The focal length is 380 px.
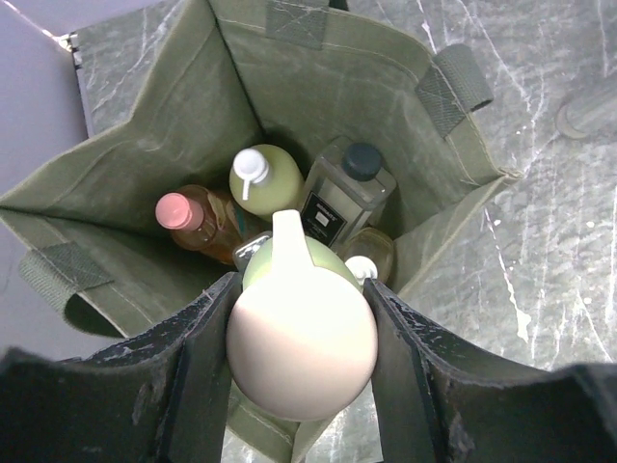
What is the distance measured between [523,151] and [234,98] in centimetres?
37.6

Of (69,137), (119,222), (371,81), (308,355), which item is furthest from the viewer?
(69,137)

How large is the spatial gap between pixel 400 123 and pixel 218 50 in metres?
0.145

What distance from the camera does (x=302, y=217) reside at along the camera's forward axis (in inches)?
16.68

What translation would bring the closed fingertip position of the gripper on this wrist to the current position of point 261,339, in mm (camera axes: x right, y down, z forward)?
(-15, 13, -34)

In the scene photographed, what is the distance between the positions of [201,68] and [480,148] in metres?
0.194

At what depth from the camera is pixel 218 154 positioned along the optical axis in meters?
0.380

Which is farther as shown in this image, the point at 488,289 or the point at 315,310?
the point at 488,289

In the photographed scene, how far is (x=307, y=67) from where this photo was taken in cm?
28.1

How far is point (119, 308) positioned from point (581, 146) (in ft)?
1.811

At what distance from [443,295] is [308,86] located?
316mm

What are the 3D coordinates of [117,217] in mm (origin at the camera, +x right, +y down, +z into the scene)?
(-162, -14, 320)

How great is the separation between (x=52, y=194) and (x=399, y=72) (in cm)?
24.5

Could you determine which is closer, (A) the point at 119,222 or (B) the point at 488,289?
(A) the point at 119,222

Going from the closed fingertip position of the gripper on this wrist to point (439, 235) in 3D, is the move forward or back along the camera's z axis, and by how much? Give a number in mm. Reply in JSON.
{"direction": "forward", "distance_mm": 96}

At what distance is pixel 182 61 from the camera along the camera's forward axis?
0.802ft

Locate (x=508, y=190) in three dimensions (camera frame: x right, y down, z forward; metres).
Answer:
(0.259, -0.056, 0.484)

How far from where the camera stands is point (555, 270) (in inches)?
18.43

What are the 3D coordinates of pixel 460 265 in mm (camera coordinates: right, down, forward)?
(196, 41, 482)

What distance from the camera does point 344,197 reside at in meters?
0.348

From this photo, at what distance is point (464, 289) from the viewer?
479mm

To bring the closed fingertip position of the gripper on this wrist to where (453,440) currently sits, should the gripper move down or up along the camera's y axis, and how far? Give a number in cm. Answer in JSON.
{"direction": "down", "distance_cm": 1.7}

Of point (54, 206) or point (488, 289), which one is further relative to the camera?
point (488, 289)

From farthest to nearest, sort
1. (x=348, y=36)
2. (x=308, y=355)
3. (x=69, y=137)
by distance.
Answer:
(x=69, y=137), (x=348, y=36), (x=308, y=355)

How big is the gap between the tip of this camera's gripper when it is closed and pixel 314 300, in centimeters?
3.2

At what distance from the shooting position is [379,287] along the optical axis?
13.0 centimetres

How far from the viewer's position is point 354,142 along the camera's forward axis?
35.4 centimetres
